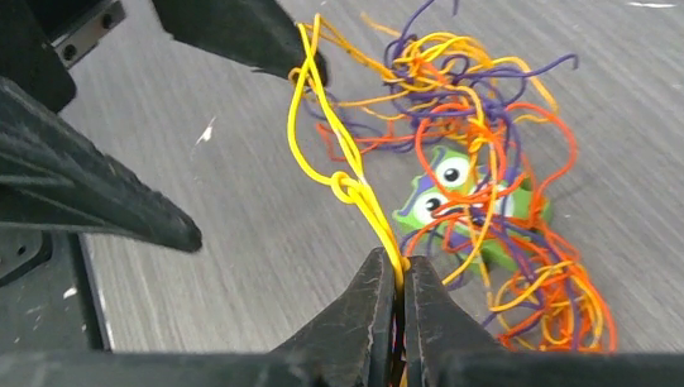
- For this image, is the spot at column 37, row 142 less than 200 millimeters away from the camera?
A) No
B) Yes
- B)
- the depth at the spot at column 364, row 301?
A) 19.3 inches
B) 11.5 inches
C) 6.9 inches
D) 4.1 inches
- D)
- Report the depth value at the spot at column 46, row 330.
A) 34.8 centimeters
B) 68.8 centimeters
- A)
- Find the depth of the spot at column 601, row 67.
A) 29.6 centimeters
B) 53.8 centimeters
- A)
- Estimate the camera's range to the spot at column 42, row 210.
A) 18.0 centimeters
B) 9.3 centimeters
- A)
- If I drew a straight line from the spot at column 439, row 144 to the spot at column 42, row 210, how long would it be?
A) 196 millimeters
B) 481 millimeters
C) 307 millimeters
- A)
